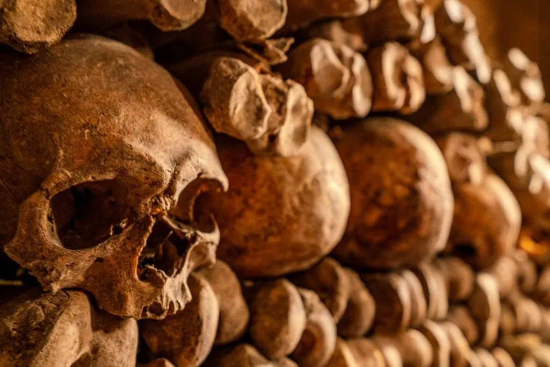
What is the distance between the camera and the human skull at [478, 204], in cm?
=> 83.0cm.
